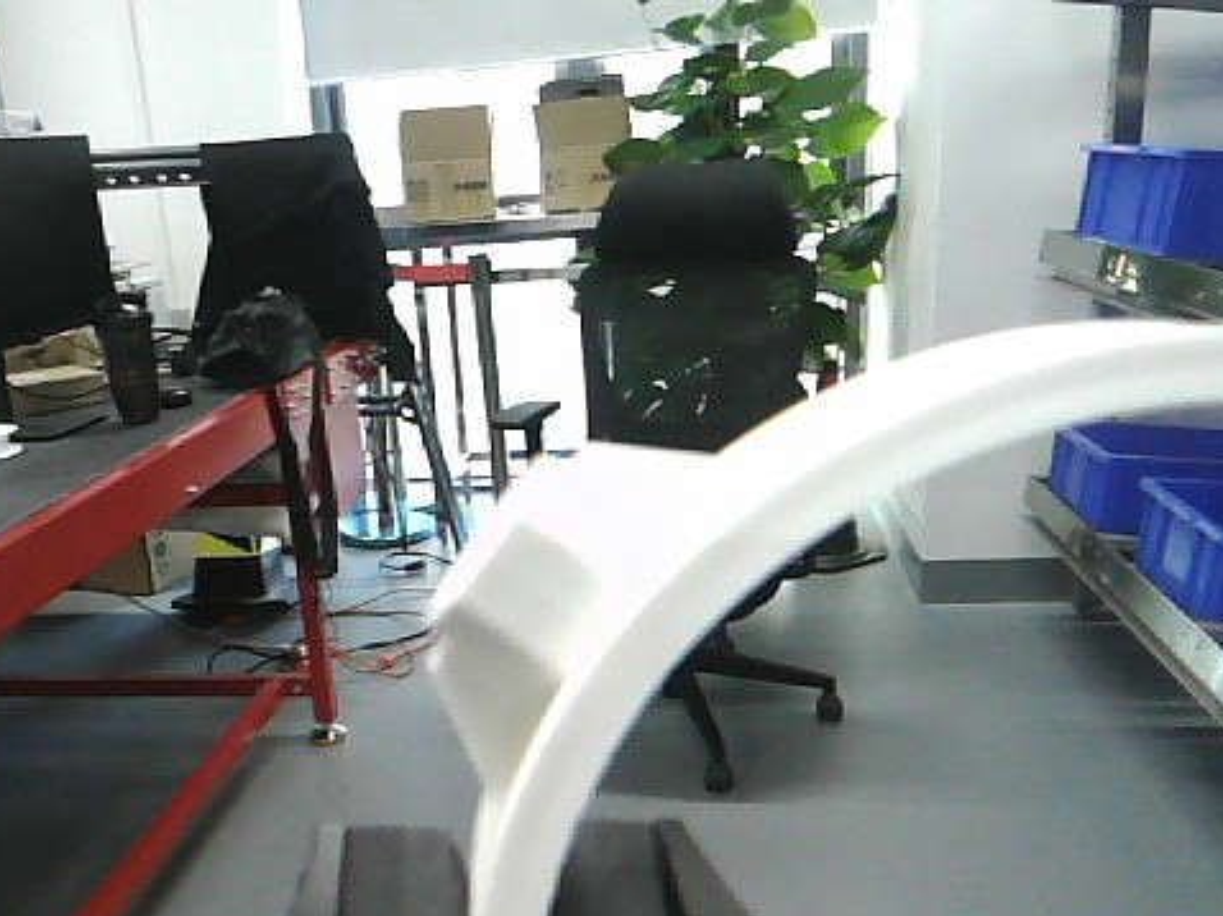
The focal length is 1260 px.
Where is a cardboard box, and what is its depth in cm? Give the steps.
Position in the image: (451, 139)
Edge pixels: (443, 108), (450, 217)
Apparent size = sqrt((450 - 443)**2 + (217 - 108)**2) = 109 px
Real size ~ 27.9 cm
Distance from the camera = focal length * real size / apparent size = 1260 * 27.9 / 109 = 322.5 cm
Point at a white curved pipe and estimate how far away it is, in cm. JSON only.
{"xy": [610, 556], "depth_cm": 9.2}
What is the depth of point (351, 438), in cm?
273.6
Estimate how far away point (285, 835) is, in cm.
224.5
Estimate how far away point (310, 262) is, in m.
2.614
